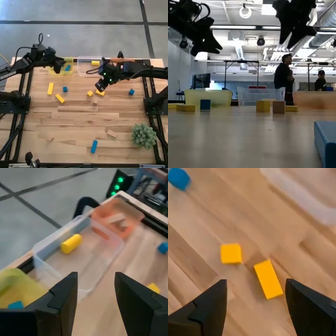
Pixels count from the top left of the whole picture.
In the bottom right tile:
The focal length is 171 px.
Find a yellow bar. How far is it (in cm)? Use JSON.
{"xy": [269, 279], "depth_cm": 28.4}
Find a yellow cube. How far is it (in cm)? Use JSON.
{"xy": [230, 253], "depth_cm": 28.3}
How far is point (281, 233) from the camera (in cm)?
30.5
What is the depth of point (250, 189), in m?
0.322
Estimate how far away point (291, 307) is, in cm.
9.5
